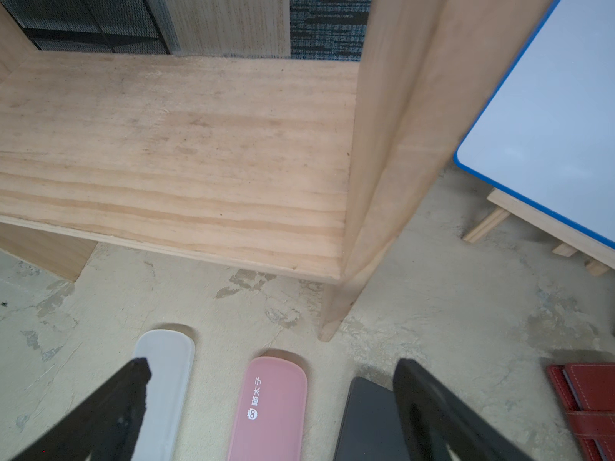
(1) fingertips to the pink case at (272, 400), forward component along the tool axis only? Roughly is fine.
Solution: 5 in
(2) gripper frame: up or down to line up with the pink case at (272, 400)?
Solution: down
